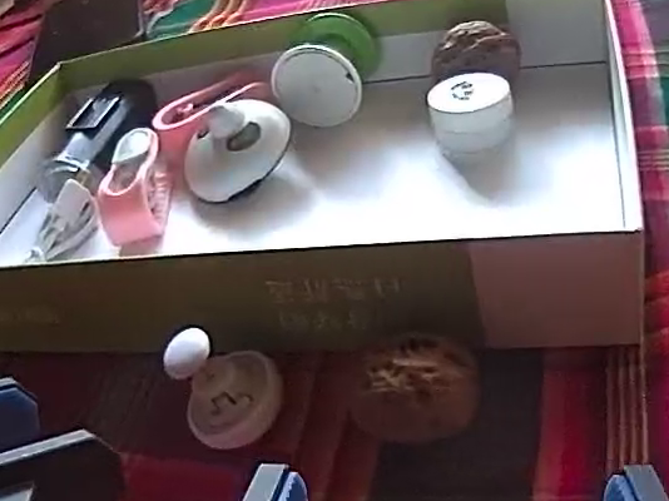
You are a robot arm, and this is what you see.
1. Dragging both straight at the camera, does the white cap located at x=470, y=108 reach it before the walnut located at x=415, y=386?
A) no
B) yes
A) no
2. Would turning the camera to the left make the shallow green-and-white box located at x=554, y=199 drift toward the edge of the frame?
A) yes
B) no
A) yes
3. Reading the photo left to right like a line of English text, do you come to the white cap located at x=470, y=108 after or before the photo's centre?
A) after
B) before
A) after
4. To focus on the walnut instead of the white cap located at x=470, y=108, should a photographer set the lens nearer or farther?
A) nearer
B) farther
A) nearer
5. Does the white cap located at x=470, y=108 come before or after the image centre in a right-to-left scan?
A) after
B) before
B) before
